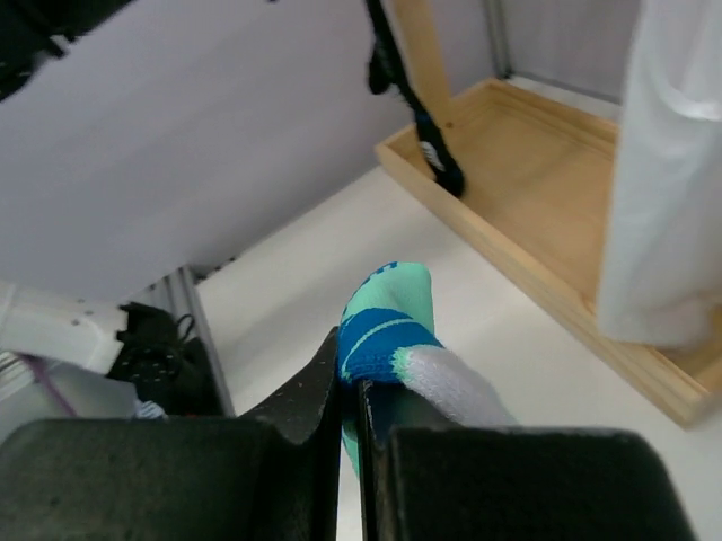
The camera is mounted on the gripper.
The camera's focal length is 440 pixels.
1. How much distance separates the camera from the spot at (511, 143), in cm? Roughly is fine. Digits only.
69
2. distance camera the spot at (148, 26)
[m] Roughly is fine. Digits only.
0.60
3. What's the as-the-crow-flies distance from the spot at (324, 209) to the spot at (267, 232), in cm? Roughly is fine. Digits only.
14
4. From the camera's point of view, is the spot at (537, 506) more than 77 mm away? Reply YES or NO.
NO.
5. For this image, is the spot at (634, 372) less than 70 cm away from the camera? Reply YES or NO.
YES.
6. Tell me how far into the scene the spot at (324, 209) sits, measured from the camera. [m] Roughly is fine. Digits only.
0.77
